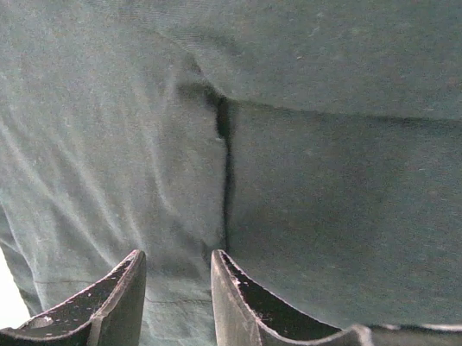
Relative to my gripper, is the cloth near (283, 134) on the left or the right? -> Right.
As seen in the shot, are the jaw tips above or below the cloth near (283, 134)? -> The jaw tips appear below the cloth near (283, 134) in the shot.
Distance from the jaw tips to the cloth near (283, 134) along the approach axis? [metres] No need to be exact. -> 0.01 metres more.
